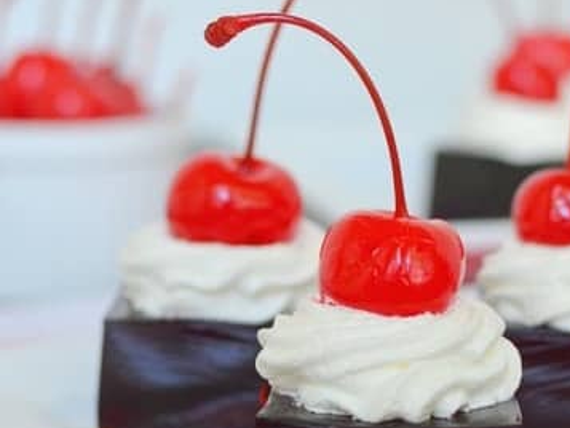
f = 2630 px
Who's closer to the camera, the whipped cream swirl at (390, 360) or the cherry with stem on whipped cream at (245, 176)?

The whipped cream swirl.

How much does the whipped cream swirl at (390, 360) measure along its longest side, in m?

About 0.036 m.

